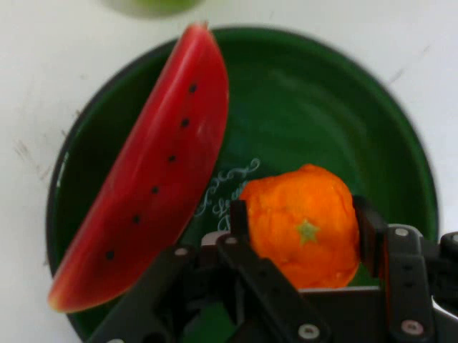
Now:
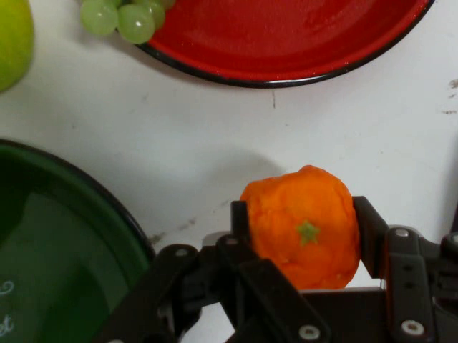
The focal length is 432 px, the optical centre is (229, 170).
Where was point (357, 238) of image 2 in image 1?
moved
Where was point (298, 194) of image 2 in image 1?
moved
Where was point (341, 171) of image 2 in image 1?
out of view
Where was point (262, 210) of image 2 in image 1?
moved
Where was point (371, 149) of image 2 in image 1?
out of view
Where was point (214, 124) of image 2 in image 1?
out of view
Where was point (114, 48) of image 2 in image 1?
out of view
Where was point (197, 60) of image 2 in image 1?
out of view
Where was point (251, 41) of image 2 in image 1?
out of view
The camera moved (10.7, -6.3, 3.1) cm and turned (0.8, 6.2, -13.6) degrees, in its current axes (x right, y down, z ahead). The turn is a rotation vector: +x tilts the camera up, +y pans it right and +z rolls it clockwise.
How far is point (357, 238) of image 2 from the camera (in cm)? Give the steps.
In image 1: it moved, so can't triangulate
Depth ≈ 17.3 cm
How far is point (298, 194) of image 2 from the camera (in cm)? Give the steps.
In image 1: it moved, so can't triangulate
Depth ≈ 17.8 cm
